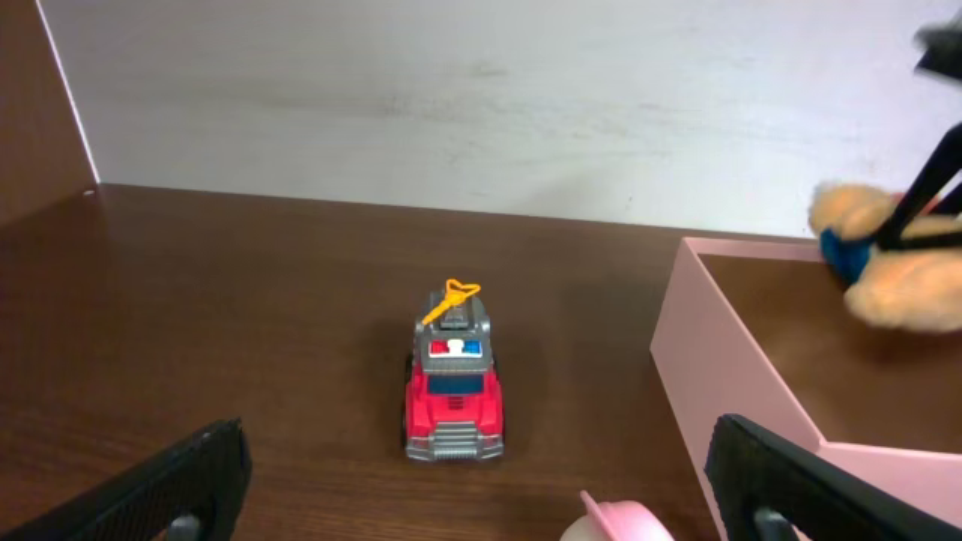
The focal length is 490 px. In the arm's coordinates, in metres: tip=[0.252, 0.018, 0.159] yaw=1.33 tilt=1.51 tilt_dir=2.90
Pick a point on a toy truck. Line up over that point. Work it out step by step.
Toy truck: pixel (453, 426)
Going straight down, the gripper lands: below the picture
Gap right in the picture ≈ -0.009 m
Gap up in the picture ≈ 0.132 m
Picture right, in the arm's axes = (cos(yaw), sin(yaw)) = (cos(1.33), sin(1.33)) = (0.238, 0.971)
Picture up, in the arm's axes = (-sin(yaw), cos(yaw)) = (-0.971, 0.238)
Move = gap right × picture right + gap up × picture up = -0.009 × (0.238, 0.971) + 0.132 × (-0.971, 0.238) = (-0.130, 0.023) m
Target = tip + move = (0.252, 0.018) + (-0.130, 0.023) = (0.122, 0.041) m
Length of the move = √((-0.130)² + 0.023²) = 0.132 m
Lined up before moving (within 0.02 m)? 0.132 ≥ 0.02, so no
